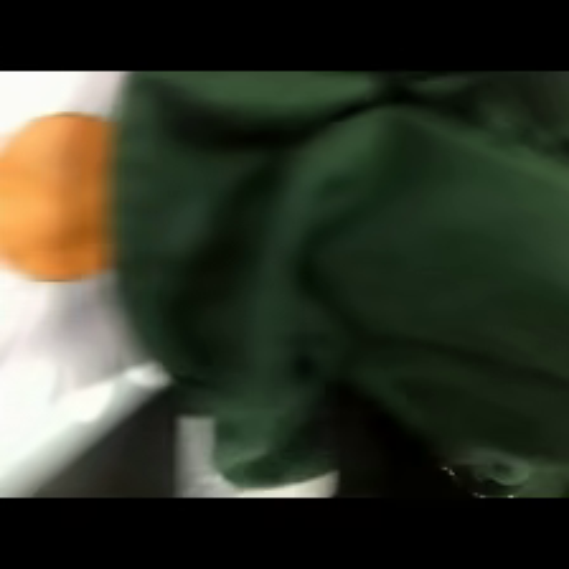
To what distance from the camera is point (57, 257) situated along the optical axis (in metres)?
0.14

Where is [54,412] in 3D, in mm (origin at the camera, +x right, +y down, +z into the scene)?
(-55, 31, 159)

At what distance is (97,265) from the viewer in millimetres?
147

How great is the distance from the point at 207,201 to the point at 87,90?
36 millimetres

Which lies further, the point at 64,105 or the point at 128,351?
the point at 128,351

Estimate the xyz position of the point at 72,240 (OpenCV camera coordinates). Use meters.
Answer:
(-0.044, -0.012, 0.140)

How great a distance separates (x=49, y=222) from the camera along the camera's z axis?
13.4cm

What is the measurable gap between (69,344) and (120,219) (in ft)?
0.11

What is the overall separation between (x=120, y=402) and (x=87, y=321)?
3.1cm

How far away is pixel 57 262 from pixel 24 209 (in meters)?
0.02

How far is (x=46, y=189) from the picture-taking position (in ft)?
0.43

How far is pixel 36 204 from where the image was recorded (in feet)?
0.43

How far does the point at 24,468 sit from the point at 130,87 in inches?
3.96

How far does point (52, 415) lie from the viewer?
0.16 metres

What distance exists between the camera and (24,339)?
0.14 m

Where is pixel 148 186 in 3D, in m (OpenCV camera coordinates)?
(-0.027, -0.025, 0.143)

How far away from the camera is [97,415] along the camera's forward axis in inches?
6.66

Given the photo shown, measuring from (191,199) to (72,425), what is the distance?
70 mm

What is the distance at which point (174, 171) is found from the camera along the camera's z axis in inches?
5.65
